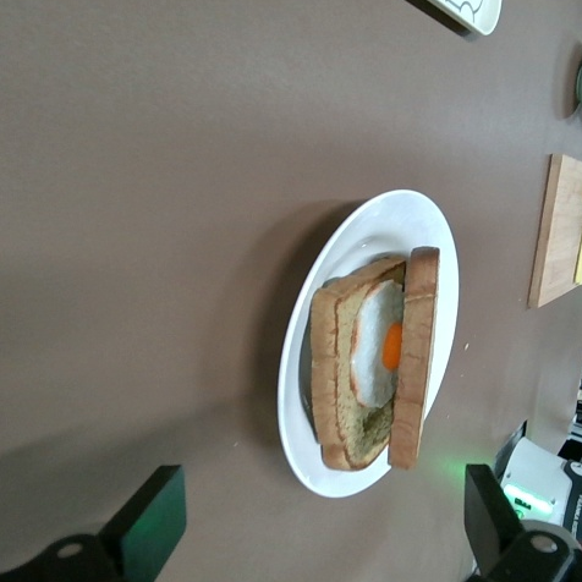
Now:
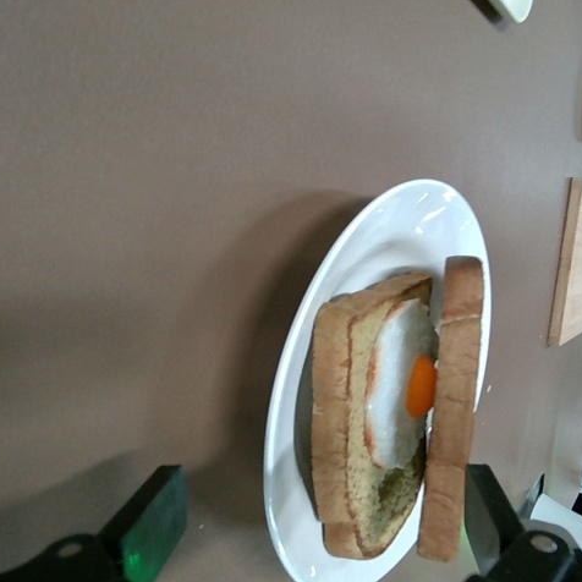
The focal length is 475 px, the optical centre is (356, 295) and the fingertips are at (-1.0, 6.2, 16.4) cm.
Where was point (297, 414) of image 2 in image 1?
[300, 366]
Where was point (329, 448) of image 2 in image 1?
[324, 391]
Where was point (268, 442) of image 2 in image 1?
[281, 384]
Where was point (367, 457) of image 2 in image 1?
[352, 398]
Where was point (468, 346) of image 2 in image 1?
[424, 318]
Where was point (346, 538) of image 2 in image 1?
[338, 455]
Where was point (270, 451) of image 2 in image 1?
[282, 390]
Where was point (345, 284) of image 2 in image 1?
[335, 270]
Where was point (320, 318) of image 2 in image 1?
[315, 300]
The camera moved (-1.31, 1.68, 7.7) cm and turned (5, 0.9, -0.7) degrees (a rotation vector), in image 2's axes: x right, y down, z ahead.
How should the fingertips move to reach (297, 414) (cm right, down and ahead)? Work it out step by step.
Match in image 1: (300, 366)
Lens distortion: small
Without the rotation = (300, 366) rotated by (-5, -0.9, 0.7) degrees = (290, 408)
Shift in x = 290 - 297 = -7 px, too small to triangulate
Depth by eye ≈ 20.6 cm
Right of the camera = (x - centre x) · depth / focal length = (297 - 356) · 20.6 / 475 = -2.6 cm
Down from the camera = (y - centre y) · depth / focal length = (414 - 295) · 20.6 / 475 = 5.2 cm
Offset = (right, down, depth) - fingertips = (-2.6, 5.2, 20.6) - (-1.0, 6.2, 16.4) = (-1.6, -1.0, 4.2) cm
Between the fingers? no
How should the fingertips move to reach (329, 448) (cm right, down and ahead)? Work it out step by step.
Match in image 1: (324, 391)
Lens distortion: small
Without the rotation = (324, 391) rotated by (-5, -0.9, 0.7) degrees = (314, 435)
Shift in x = 314 - 329 = -15 px
Pixels from centre = 314 - 356 = -42 px
Depth = (focal length · move right - pixels from centre · move ahead) / shift = (475 · (-1.31) - (-42) · 7.7) / (-15) = (-622.25 - (-323.4)) / (-15) = -298.85 / (-15) = 19.9 cm
Right of the camera = (x - centre x) · depth / focal length = (329 - 356) · 19.9 / 475 = -1.1 cm
Down from the camera = (y - centre y) · depth / focal length = (448 - 295) · 19.9 / 475 = 6.4 cm
Offset = (right, down, depth) - fingertips = (-1.1, 6.4, 19.9) - (-1.0, 6.2, 16.4) = (-0.1, 0.2, 3.5) cm
Between the fingers? no
